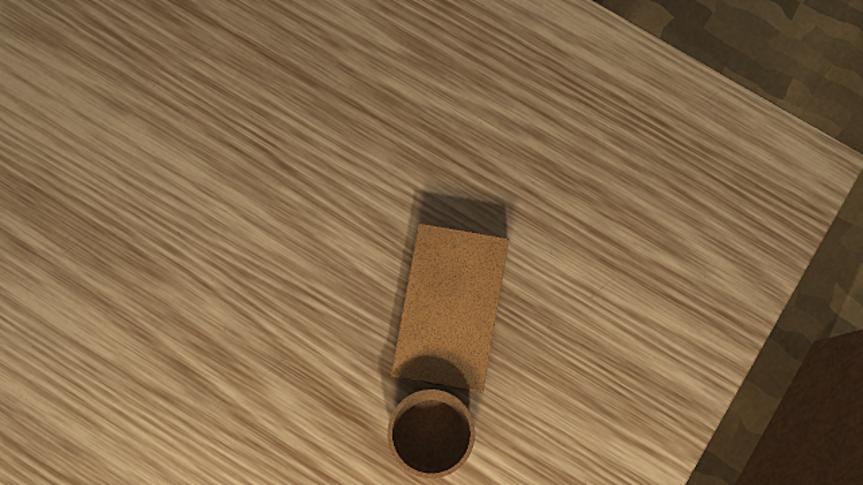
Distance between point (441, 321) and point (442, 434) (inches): 4.2in
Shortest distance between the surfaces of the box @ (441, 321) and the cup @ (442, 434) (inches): 0.3in
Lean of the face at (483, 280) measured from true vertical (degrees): 90°
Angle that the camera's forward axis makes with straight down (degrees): 10°
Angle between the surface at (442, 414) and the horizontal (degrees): 0°
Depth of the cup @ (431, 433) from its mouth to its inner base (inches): 2.1in
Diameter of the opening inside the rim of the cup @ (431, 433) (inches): 2.8in
